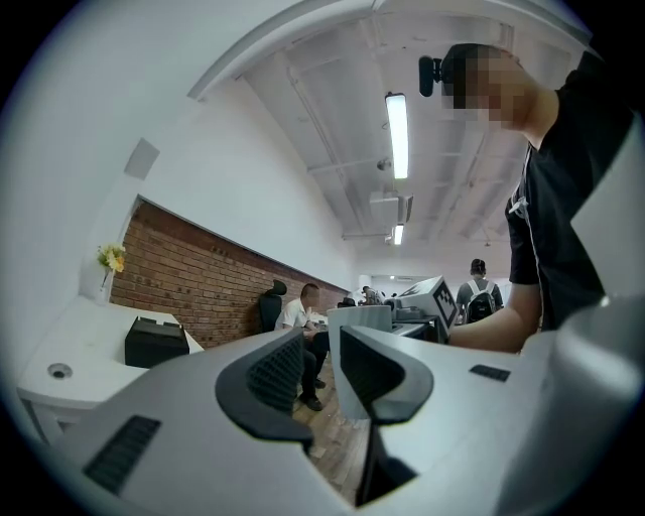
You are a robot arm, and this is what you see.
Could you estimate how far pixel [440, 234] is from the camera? 409 cm
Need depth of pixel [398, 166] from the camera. 172 cm
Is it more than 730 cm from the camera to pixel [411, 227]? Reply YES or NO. NO
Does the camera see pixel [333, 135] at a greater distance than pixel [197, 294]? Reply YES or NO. YES
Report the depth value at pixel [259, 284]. 166 cm
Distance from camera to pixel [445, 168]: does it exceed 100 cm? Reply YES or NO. YES
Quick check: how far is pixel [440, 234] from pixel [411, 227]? 120 cm
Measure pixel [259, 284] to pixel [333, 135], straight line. 226 cm
